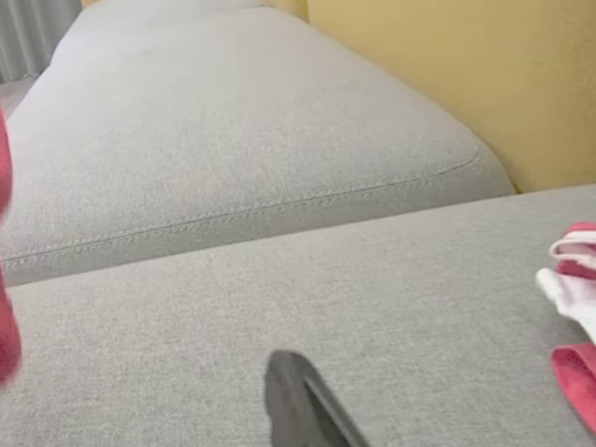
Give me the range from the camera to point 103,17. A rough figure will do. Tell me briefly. Point 103,17 sits 195 cm from the camera.
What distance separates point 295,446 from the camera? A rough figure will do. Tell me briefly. Looking through the camera, point 295,446 is about 9 cm away.
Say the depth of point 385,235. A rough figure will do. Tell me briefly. From the lens, point 385,235 is about 41 cm away.
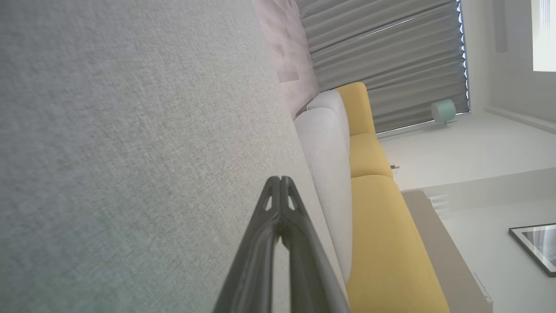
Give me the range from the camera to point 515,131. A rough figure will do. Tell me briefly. Point 515,131 sits 215 cm from the camera.
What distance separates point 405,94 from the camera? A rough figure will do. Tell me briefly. Looking through the camera, point 405,94 is about 318 cm away.
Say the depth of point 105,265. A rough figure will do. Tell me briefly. From the lens, point 105,265 is about 10 cm away.
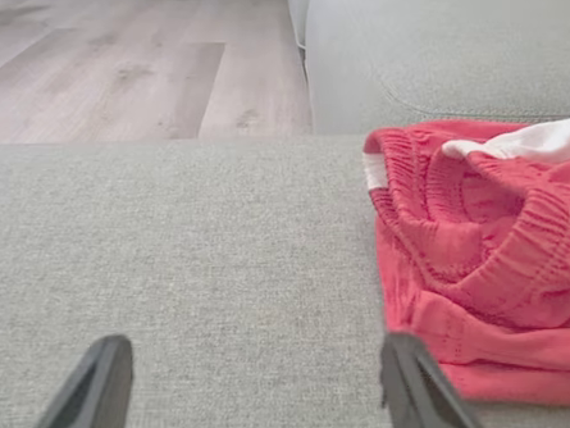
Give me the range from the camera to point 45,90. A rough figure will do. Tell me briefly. Point 45,90 sits 182 cm from the camera.
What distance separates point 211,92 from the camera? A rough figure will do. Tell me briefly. Looking through the camera, point 211,92 is about 180 cm away.
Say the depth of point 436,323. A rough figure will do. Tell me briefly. From the lens, point 436,323 is about 19 cm away.
